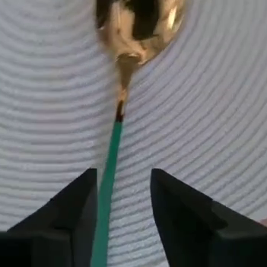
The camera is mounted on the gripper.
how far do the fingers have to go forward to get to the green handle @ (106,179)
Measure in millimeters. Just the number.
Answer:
23
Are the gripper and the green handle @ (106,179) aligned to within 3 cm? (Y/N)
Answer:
Y
